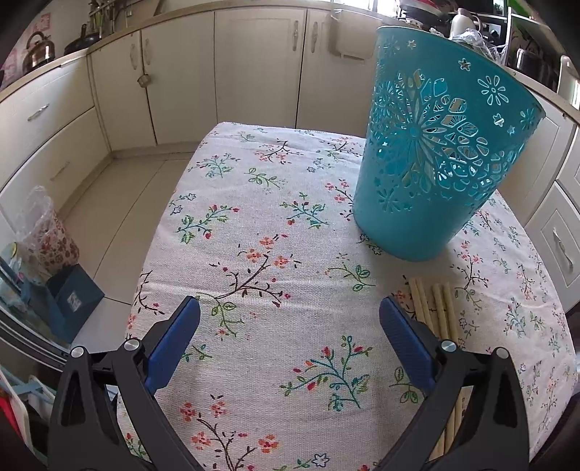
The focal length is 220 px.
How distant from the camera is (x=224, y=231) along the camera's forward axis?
16.8cm

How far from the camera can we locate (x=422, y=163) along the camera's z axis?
10.7 cm

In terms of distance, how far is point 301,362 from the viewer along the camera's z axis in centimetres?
11.1

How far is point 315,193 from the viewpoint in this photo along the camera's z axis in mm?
208

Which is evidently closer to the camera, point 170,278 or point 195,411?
point 195,411

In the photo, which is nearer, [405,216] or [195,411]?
[195,411]

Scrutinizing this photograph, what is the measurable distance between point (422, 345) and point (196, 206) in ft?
0.614

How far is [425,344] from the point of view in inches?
2.59

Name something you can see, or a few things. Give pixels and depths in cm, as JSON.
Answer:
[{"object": "counter", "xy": [254, 232], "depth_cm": 17.0}]

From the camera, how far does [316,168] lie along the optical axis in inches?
9.34

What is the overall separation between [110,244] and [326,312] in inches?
33.93

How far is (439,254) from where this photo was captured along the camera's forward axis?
0.565ft

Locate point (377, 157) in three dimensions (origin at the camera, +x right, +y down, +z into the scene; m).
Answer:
(0.061, -0.053, 0.138)

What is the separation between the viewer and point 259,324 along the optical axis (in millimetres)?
124

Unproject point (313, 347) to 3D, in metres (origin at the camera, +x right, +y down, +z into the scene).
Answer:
(0.015, 0.065, 0.117)

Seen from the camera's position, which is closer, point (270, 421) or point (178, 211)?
point (270, 421)

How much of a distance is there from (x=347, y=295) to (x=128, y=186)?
3.701 ft

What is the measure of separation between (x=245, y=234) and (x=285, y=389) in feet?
0.368
